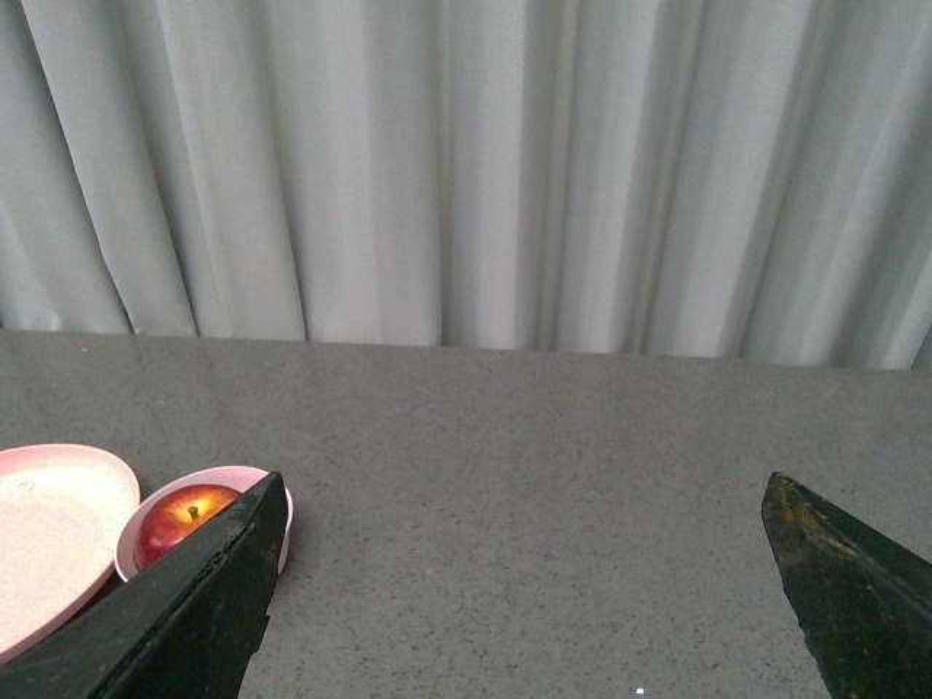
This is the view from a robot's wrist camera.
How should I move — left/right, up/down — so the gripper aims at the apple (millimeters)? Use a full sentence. Relative to where the gripper currently aims, the apple lies 206 millimeters left and 228 millimeters down.
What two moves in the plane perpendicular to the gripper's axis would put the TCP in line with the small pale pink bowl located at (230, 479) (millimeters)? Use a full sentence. Aligning the claw with the small pale pink bowl located at (230, 479) in gripper coordinates takes 201 millimeters left and 252 millimeters down.
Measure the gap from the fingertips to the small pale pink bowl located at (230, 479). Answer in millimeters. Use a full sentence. From the fingertips, the distance to the small pale pink bowl comes to 427 millimeters.
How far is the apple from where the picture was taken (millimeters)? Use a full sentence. The estimated depth of the apple from the camera is 410 millimeters.
